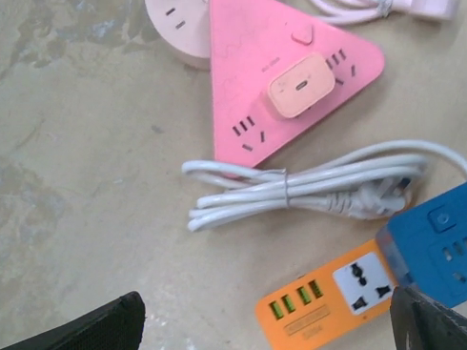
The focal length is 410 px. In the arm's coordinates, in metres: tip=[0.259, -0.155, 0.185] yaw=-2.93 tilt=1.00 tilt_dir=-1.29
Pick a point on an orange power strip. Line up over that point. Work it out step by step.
Orange power strip: at (340, 295)
Where the gripper would land: (302, 294)
Error right in the image ~ 0.027 m
Error up in the image ~ -0.001 m
Image right, in the arm's axes = (cos(yaw), sin(yaw)) = (cos(-2.93), sin(-2.93)) = (-0.978, -0.210)
Image up, in the arm's axes = (-sin(yaw), cos(yaw)) = (0.210, -0.978)
Move = error right * image right + error up * image up = 0.027 * (-0.978, -0.210) + (-0.001) * (0.210, -0.978) = (-0.027, -0.005) m
Target = tip + move = (0.259, -0.155) + (-0.027, -0.005) = (0.232, -0.160) m
Distance to move = sqrt((-0.027)**2 + (-0.005)**2) = 0.027 m
Lined up before the move (within 0.02 m)? 0.027 >= 0.02, so no
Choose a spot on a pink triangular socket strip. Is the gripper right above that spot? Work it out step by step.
Pink triangular socket strip: at (267, 35)
Where the gripper would land: (302, 294)
Error right in the image ~ -0.024 m
Error up in the image ~ 0.180 m
Image right, in the arm's axes = (cos(yaw), sin(yaw)) = (cos(-2.93), sin(-2.93)) = (-0.978, -0.210)
Image up, in the arm's axes = (-sin(yaw), cos(yaw)) = (0.210, -0.978)
Move = error right * image right + error up * image up = -0.024 * (-0.978, -0.210) + 0.180 * (0.210, -0.978) = (0.061, -0.171) m
Target = tip + move = (0.259, -0.155) + (0.061, -0.171) = (0.320, -0.326) m
Distance to move = sqrt(0.061**2 + (-0.171)**2) = 0.182 m
Lined up (within 0.02 m)? 0.182 >= 0.02, so no
